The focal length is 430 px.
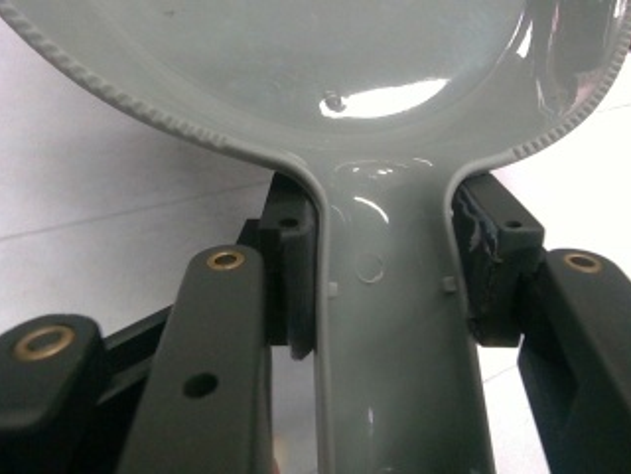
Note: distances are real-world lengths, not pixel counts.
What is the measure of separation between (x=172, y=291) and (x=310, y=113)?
0.226 ft

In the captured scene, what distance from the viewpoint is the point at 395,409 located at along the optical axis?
7.9 centimetres

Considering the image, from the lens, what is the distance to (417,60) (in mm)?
122

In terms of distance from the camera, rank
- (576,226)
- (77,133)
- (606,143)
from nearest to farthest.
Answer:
1. (77,133)
2. (576,226)
3. (606,143)

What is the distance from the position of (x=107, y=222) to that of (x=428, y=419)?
0.113 meters

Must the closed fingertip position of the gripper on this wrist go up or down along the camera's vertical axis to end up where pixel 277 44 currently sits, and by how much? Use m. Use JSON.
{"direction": "up", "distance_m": 0.046}

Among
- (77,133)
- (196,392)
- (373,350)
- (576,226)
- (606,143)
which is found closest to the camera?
(196,392)

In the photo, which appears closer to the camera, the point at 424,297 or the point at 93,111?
the point at 424,297

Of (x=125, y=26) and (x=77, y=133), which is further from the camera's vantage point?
(x=77, y=133)

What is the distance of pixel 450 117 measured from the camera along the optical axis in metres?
0.116

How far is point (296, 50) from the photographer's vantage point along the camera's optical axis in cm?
11.5

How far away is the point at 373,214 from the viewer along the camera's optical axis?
95 millimetres

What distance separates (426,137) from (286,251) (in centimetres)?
5.4

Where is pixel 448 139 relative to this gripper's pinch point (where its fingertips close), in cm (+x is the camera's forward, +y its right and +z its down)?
(0.1, 2.0, -2.1)

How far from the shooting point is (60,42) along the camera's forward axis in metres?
0.083

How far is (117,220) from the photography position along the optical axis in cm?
14.1

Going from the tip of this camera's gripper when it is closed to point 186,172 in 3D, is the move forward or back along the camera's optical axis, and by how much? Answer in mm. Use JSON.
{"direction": "forward", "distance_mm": 46}

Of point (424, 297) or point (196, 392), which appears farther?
point (424, 297)

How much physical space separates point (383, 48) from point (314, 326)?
3.23 inches

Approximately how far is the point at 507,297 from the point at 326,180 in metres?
0.046

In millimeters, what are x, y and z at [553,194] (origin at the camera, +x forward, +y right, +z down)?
(184, 107, -19)

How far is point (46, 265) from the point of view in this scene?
132mm

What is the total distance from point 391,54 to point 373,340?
82 mm

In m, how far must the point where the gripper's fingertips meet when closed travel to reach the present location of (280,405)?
0.062

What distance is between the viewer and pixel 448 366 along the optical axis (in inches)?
3.22

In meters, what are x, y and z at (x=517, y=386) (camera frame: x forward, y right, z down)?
(0.144, 0.071, 0.052)

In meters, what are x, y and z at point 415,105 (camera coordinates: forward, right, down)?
(0.119, 0.028, -0.037)
